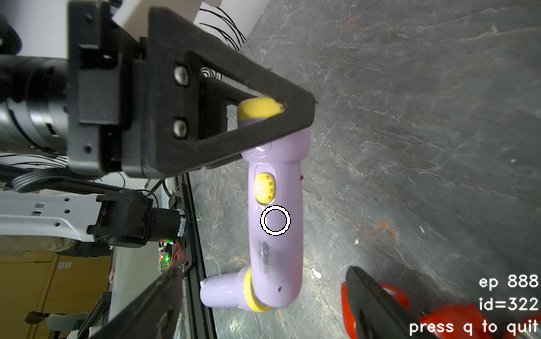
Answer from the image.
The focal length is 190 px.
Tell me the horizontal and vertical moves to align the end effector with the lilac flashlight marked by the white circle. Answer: I'd say 0.5 cm right and 1.4 cm up.
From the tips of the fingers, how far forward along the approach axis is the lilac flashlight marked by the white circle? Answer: 2.4 cm ahead.
